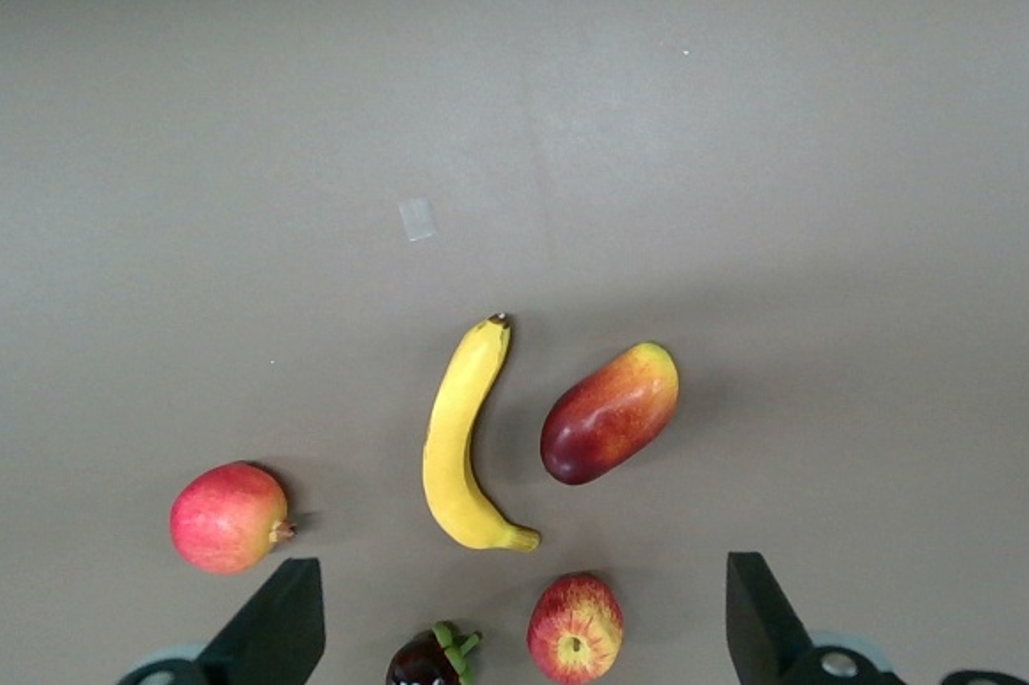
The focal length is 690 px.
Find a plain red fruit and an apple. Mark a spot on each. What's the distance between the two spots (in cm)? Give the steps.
Plain red fruit: pixel (229, 517), depth ≈ 48.9 cm
Apple: pixel (576, 627), depth ≈ 49.9 cm
Offset in the image plane ≈ 26.3 cm
Depth offset = 49.9 - 48.9 = 1.0 cm
Total distance = √(offset in the image plane² + depth offset²) = √(26.3² + 1.0²) = 26.3 cm
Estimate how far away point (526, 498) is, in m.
0.549
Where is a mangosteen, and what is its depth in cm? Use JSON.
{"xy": [425, 671], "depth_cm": 52.7}
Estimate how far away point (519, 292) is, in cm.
52.1
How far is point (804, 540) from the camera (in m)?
0.548
